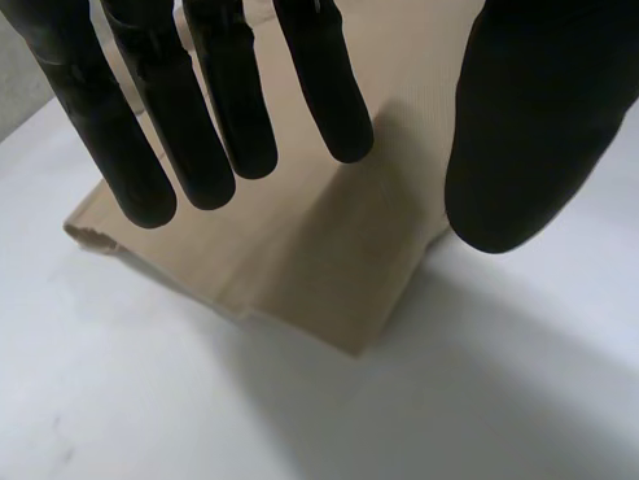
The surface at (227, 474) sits 7 in from the camera.
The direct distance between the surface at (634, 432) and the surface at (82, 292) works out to 11 in.
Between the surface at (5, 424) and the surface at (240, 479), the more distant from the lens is the surface at (5, 424).
